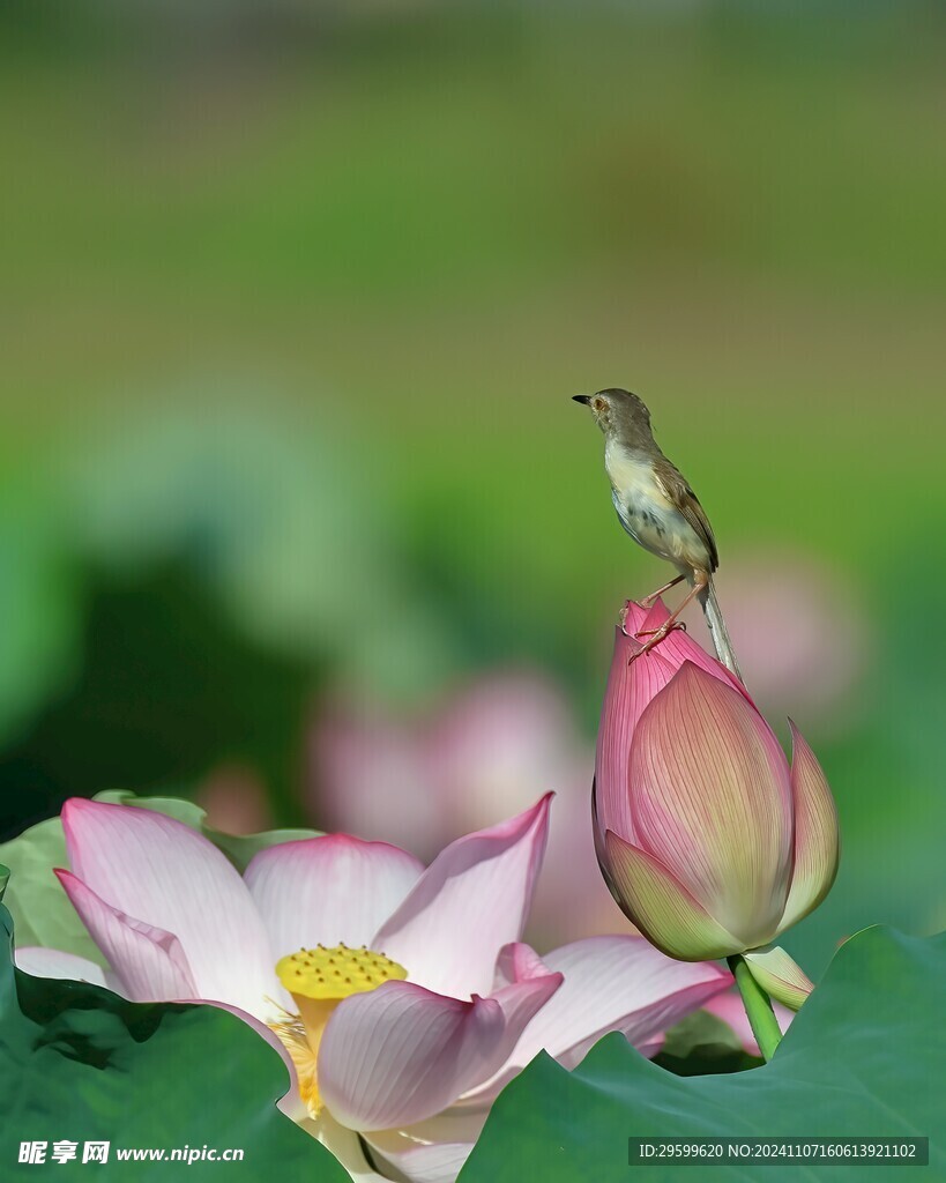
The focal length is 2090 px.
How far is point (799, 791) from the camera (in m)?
0.596
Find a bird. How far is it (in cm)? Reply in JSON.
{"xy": [658, 510], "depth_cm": 71.6}
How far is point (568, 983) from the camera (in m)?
0.683
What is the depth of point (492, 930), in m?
0.703
